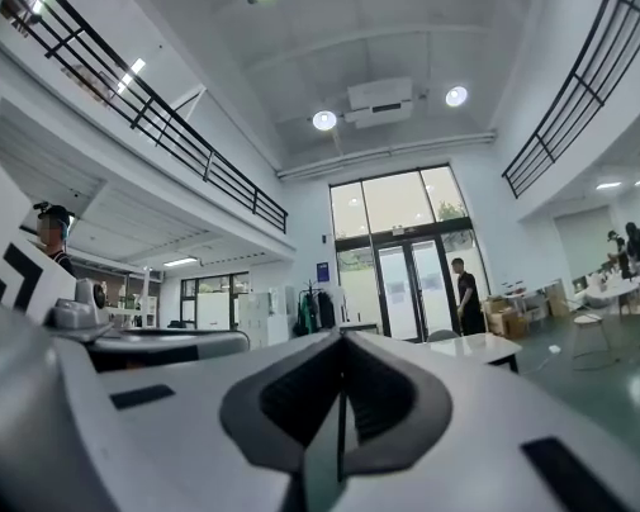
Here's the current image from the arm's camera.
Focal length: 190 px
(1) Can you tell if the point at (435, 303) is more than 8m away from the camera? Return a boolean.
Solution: False
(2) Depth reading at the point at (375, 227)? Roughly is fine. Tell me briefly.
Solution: The point at (375, 227) sits about 4.5m away.
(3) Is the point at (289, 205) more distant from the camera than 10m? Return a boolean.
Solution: False
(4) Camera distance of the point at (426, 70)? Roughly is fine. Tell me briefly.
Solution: The point at (426, 70) sits about 2.7m away.
